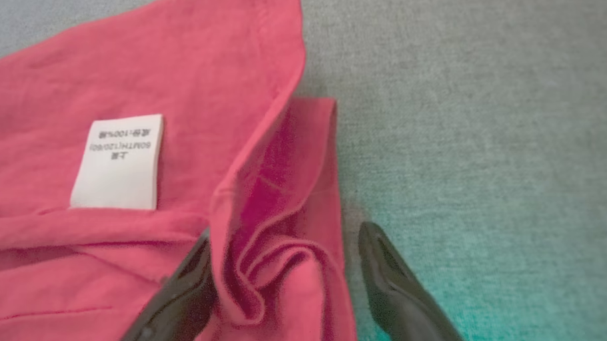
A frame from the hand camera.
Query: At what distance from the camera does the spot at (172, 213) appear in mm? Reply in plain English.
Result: The spot at (172, 213) appears at a camera distance of 101 mm.
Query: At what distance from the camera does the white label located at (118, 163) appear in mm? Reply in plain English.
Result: The white label located at (118, 163) has a depth from the camera of 109 mm.
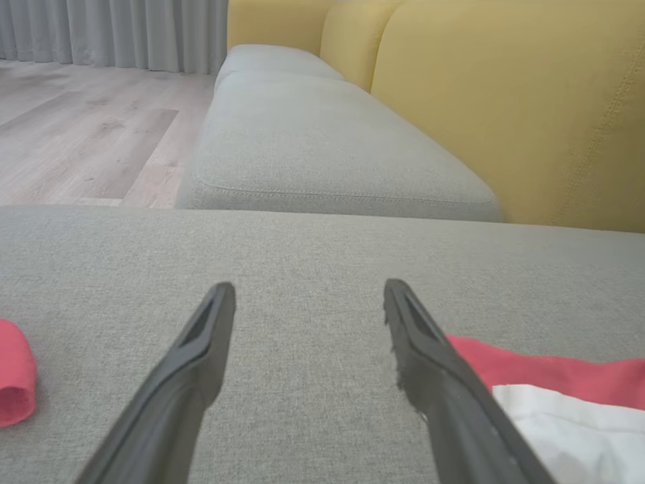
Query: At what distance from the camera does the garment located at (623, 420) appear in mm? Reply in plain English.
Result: The garment located at (623, 420) appears at a camera distance of 193 mm.
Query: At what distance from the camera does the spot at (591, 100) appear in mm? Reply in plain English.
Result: The spot at (591, 100) has a depth from the camera of 581 mm.
